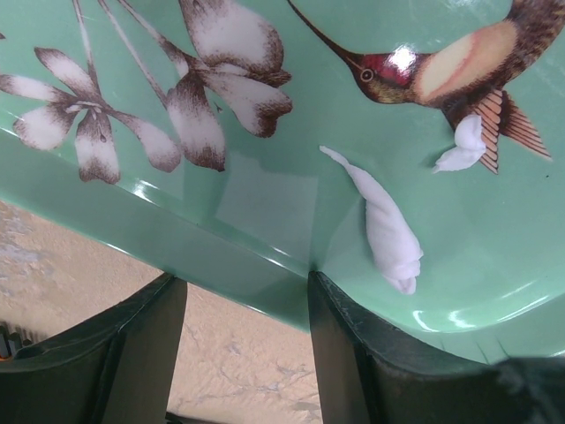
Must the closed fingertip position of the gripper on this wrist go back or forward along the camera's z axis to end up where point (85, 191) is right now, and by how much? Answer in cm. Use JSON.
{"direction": "back", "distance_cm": 1.9}

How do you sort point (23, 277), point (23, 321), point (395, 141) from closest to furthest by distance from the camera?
point (395, 141), point (23, 277), point (23, 321)

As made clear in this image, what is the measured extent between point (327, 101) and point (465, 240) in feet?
0.232

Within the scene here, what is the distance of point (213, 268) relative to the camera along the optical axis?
5.62 inches

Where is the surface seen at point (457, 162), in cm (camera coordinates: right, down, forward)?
(5.1, -1.4, 11.2)

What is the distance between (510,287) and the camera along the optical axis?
0.482 ft

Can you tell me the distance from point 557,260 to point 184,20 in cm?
14.3

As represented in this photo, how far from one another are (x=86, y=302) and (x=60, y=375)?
0.463 feet

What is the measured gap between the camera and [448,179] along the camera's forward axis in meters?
0.117

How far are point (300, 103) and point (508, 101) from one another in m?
0.054

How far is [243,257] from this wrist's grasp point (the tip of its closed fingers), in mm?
8

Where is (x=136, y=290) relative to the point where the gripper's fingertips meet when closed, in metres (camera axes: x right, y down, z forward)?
(-0.053, 0.010, 0.023)

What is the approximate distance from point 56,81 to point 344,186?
91 millimetres

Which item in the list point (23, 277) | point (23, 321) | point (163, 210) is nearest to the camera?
point (163, 210)

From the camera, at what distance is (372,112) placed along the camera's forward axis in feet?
0.346

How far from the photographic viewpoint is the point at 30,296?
0.178 meters

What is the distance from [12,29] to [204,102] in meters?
0.053

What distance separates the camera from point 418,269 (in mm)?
142

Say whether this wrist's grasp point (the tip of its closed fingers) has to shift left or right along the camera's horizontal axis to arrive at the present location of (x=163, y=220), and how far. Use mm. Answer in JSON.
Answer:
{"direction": "left", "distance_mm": 29}

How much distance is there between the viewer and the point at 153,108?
110 millimetres

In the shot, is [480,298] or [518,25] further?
[480,298]

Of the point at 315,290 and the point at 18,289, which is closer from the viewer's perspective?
the point at 315,290

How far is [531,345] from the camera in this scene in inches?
6.08

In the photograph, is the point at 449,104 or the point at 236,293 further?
the point at 236,293

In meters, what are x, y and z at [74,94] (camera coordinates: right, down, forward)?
(-0.061, -0.035, 0.108)

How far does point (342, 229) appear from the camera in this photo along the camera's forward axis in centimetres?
13.5

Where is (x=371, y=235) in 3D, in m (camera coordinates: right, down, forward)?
(0.031, 0.008, 0.133)
